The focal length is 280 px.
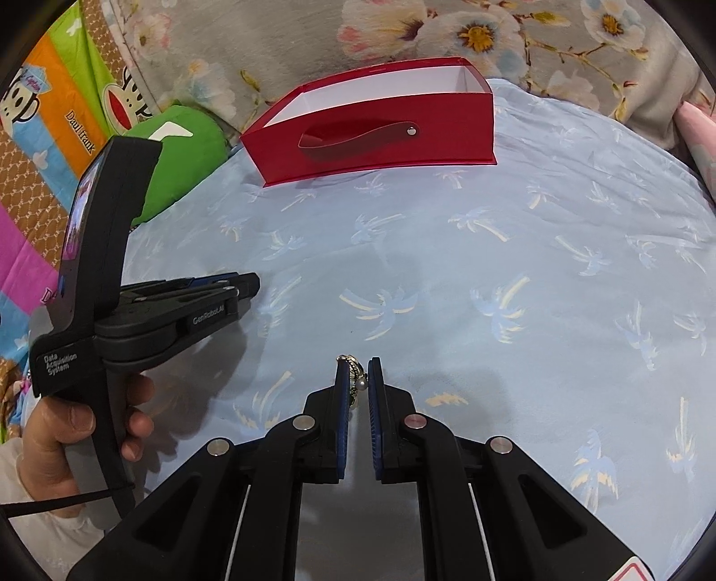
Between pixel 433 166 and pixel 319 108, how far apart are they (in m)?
0.334

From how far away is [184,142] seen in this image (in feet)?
1.518

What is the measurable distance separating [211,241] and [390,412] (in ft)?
1.018

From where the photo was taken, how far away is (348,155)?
0.965 feet

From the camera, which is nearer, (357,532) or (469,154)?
(357,532)

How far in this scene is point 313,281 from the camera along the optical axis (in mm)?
208

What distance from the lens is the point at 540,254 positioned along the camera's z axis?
0.576ft

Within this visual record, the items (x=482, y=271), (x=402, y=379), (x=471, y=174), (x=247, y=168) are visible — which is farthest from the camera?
(x=247, y=168)

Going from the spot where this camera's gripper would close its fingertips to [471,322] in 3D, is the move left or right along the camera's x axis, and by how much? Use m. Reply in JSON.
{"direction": "right", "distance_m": 0.065}

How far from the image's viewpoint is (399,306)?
0.573 feet

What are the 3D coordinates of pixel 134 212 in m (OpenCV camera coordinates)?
(-0.104, -0.041, 0.092)

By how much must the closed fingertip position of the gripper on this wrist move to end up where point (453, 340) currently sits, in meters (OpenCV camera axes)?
(0.052, -0.014, 0.021)

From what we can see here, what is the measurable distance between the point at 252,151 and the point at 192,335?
1.047 ft

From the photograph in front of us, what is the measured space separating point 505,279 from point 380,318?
0.089 metres

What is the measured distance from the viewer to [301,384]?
0.503 ft

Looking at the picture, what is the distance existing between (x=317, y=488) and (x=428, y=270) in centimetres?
15.3

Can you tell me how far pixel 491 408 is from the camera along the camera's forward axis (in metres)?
0.120

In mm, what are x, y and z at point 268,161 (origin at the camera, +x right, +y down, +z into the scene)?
(-128, -195, 338)

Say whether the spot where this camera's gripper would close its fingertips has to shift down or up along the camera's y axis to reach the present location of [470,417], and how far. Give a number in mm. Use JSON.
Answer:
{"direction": "down", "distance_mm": 21}

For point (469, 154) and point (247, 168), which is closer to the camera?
point (469, 154)

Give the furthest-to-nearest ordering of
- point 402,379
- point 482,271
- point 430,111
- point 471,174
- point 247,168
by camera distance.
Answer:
point 247,168 → point 471,174 → point 430,111 → point 482,271 → point 402,379

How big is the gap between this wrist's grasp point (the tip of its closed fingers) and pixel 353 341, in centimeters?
3.9

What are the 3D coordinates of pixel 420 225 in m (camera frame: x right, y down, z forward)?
(0.052, -0.064, 0.226)

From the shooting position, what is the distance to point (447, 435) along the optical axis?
6.8 centimetres

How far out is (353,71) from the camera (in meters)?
0.386

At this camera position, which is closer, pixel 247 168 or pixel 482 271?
pixel 482 271
